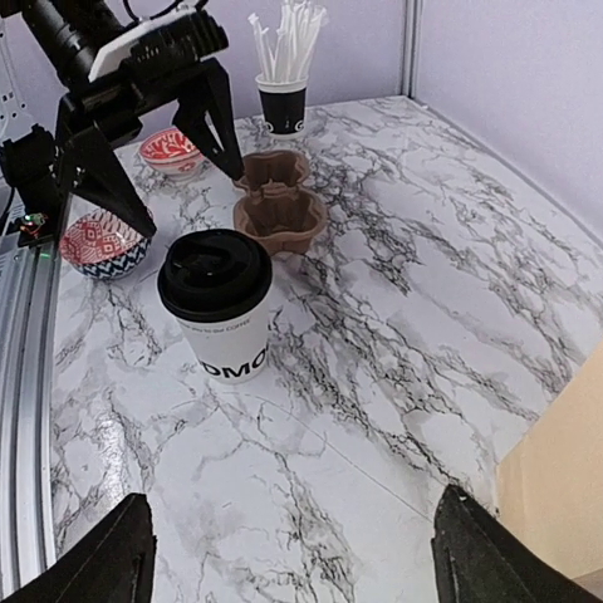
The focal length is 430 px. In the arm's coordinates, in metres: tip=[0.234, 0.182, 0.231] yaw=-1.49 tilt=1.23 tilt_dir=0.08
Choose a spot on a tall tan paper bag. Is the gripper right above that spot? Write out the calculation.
Tall tan paper bag: at (599, 486)
Going straight down, the gripper lands at: (299, 599)
Error right in the picture ≈ 0.148 m
Error up in the picture ≈ 0.016 m
Picture right, in the arm's axes = (cos(yaw), sin(yaw)) = (cos(-1.49), sin(-1.49)) = (0.081, -0.997)
Picture up, in the arm's axes = (-sin(yaw), cos(yaw)) = (0.997, 0.081)
Move = error right * picture right + error up * picture up = 0.148 * (0.081, -0.997) + 0.016 * (0.997, 0.081) = (0.028, -0.146) m
Goal = tip + move = (0.234, 0.182) + (0.028, -0.146) = (0.262, 0.036) m
Length of the move = sqrt(0.028^2 + (-0.146)^2) = 0.149 m
Lined up (within 0.02 m)? 0.149 >= 0.02, so no
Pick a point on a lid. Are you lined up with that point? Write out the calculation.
Lid: at (215, 277)
Going straight down, the gripper lands at: (299, 599)
Error right in the picture ≈ -0.054 m
Error up in the picture ≈ 0.197 m
Picture right, in the arm's axes = (cos(yaw), sin(yaw)) = (cos(-1.49), sin(-1.49)) = (0.081, -0.997)
Picture up, in the arm's axes = (-sin(yaw), cos(yaw)) = (0.997, 0.081)
Move = error right * picture right + error up * picture up = -0.054 * (0.081, -0.997) + 0.197 * (0.997, 0.081) = (0.192, 0.070) m
Goal = tip + move = (0.234, 0.182) + (0.192, 0.070) = (0.426, 0.252) m
Length of the move = sqrt(0.192^2 + 0.070^2) = 0.204 m
Lined up (within 0.02 m)? 0.204 >= 0.02, so no
